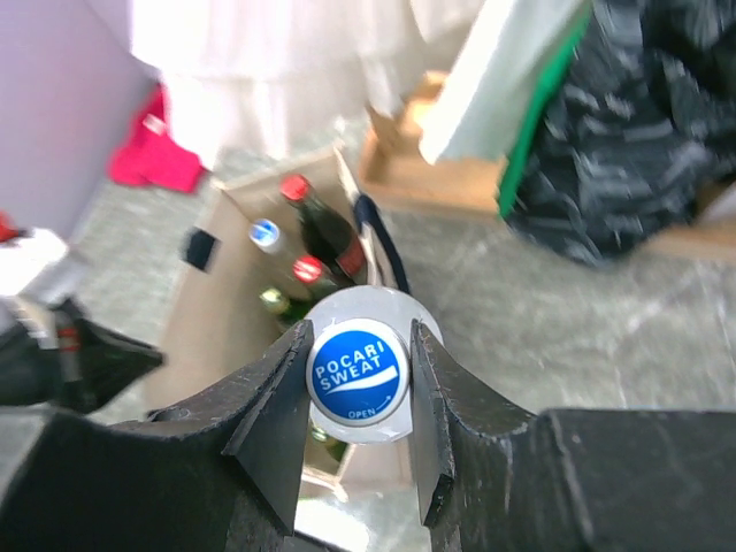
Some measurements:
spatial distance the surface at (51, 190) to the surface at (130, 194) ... 14 centimetres.
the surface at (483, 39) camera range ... 36 centimetres.
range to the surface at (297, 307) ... 53 centimetres.
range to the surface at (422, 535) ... 54 centimetres.
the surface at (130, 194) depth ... 87 centimetres.
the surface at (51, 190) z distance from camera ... 84 centimetres.
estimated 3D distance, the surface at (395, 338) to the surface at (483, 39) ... 33 centimetres.
